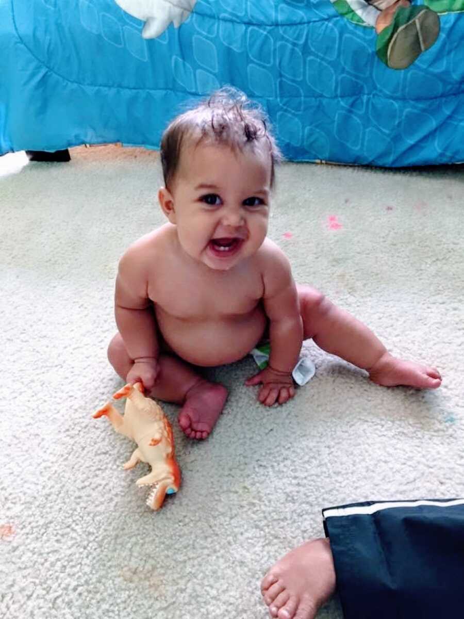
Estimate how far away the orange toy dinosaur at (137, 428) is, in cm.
67.7
